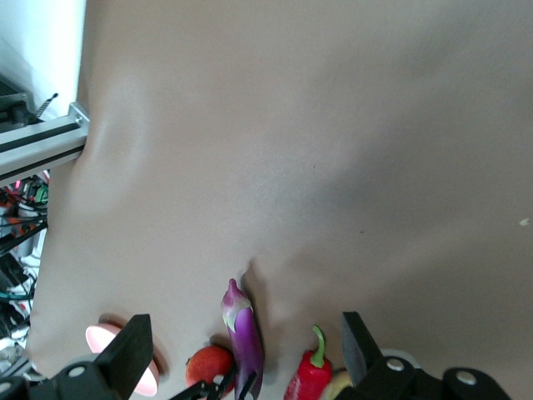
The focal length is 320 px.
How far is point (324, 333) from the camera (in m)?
0.391
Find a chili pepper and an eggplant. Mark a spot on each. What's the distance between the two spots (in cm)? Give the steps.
Chili pepper: pixel (311, 378), depth ≈ 39.0 cm
Eggplant: pixel (237, 312), depth ≈ 41.3 cm
Offset across the image ≈ 11.8 cm
Depth offset = 41.3 - 39.0 = 2.3 cm
Straight-line distance = √(offset across the image² + depth offset²) = √(11.8² + 2.3²) = 12.0 cm
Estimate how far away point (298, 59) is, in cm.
25.7
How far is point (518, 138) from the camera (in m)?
0.217
